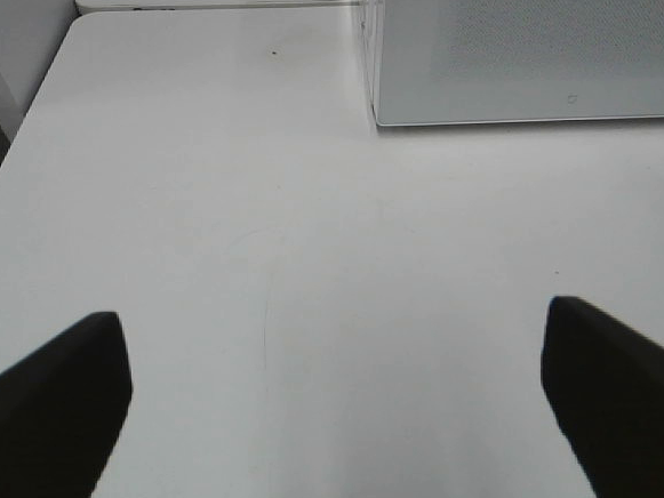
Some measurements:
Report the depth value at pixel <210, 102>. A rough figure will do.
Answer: 58 centimetres.
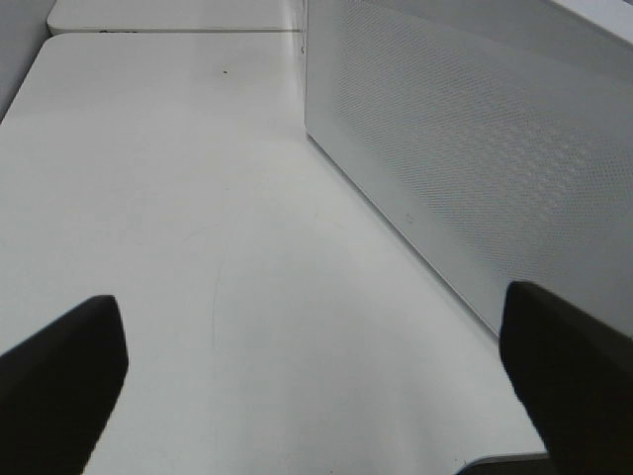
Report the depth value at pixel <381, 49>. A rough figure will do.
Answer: 38 centimetres.
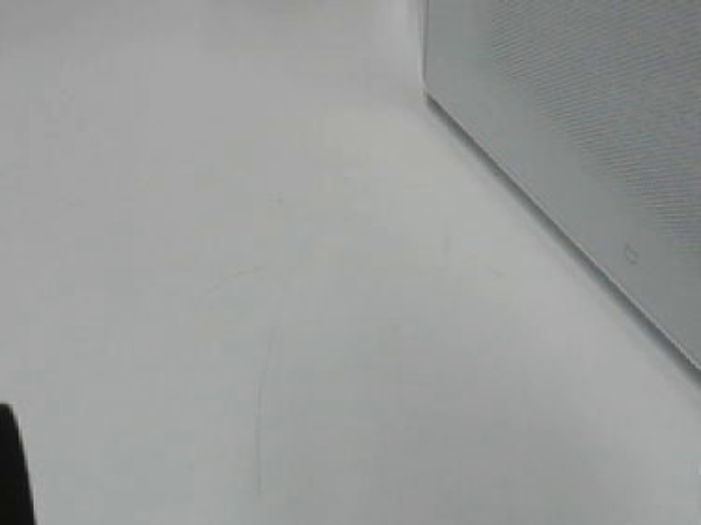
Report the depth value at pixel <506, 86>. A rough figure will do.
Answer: 47 centimetres.
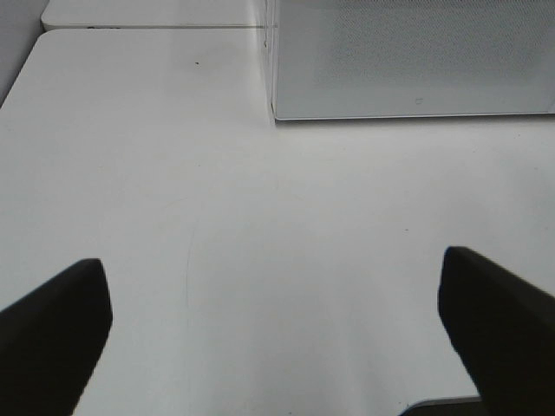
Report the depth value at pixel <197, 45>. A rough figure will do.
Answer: 67 centimetres.
